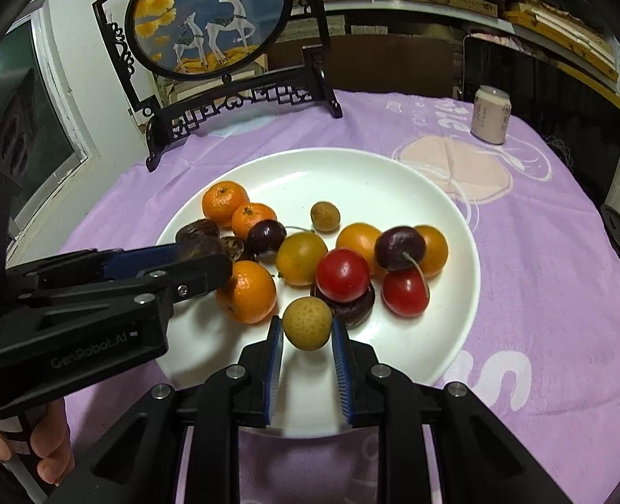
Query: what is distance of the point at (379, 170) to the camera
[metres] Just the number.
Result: 0.231
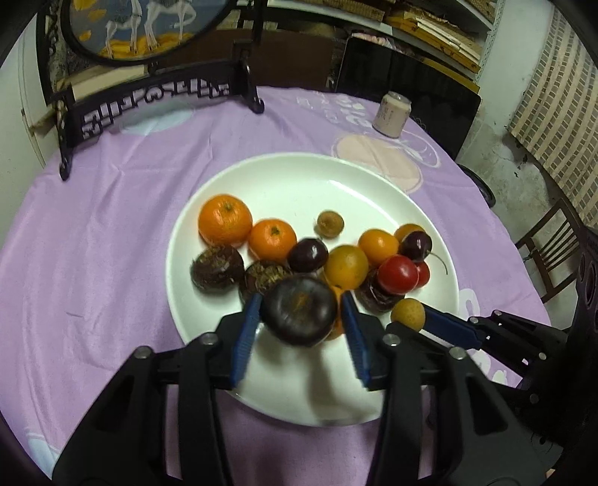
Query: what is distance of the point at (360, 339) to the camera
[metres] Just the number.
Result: 0.080
